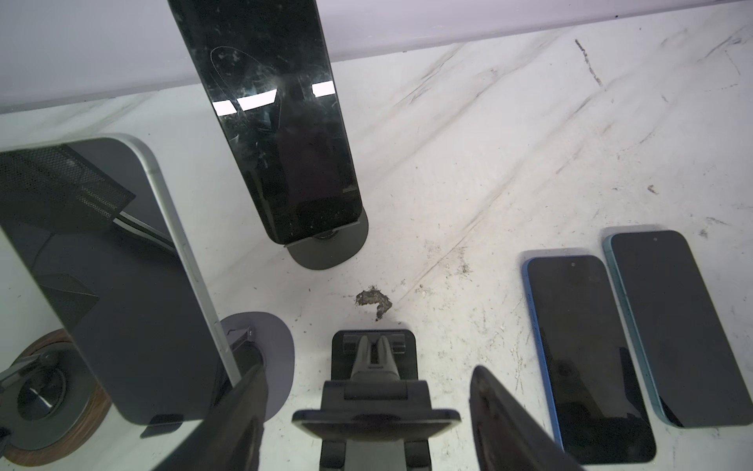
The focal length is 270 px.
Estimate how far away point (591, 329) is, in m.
0.222
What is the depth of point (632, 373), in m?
0.212
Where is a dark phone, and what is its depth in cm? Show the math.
Position in the image: (255, 43)
Endpoints: (220, 125), (334, 87)
Apparent size = sqrt((334 - 220)^2 + (125 - 87)^2) = 120 px
Physical size ≈ 7.0 cm
Depth = focal length * physical size / apparent size = 270 * 7.0 / 120 = 15.8 cm
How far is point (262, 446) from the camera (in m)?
0.207
